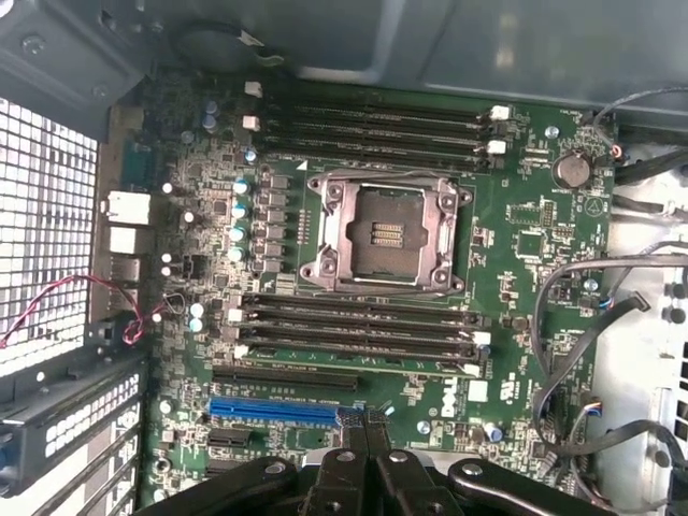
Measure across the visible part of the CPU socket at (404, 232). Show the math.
Actual span ~ 8.4 cm
Edge pixels: (321, 228), (454, 236)
Span in pixels = sqrt((454 - 321)**2 + (236 - 228)**2) = 133 px
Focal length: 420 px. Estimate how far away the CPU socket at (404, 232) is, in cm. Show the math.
Distance from the camera = focal length * actual span / span in pixels = 420 * 8.4 / 133 = 26.5 cm
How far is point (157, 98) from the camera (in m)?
0.267
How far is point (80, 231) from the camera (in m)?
0.220
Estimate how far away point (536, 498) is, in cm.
9.5
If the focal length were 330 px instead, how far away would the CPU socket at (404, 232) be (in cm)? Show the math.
Distance from the camera = focal length * actual span / span in pixels = 330 * 8.4 / 133 = 20.8 cm
